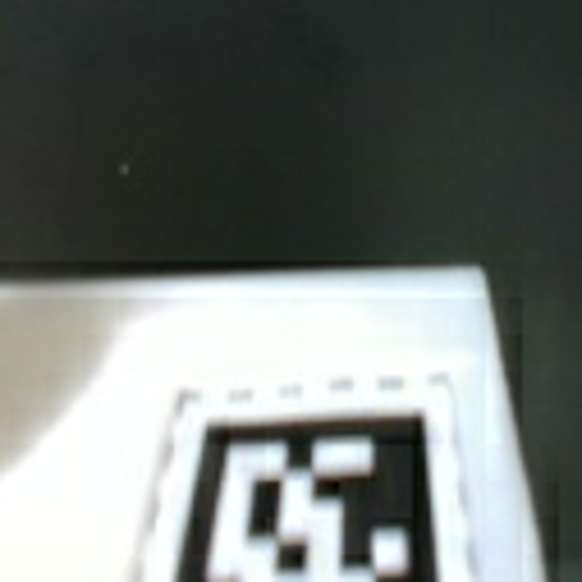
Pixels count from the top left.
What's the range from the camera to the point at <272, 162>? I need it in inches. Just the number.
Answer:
5.6
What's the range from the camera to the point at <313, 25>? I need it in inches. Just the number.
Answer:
5.3
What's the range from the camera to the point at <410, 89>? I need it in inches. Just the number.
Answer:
5.4
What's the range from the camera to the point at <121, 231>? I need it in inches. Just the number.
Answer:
5.8
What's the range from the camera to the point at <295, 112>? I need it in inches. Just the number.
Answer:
5.5
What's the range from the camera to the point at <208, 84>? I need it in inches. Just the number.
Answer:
5.5
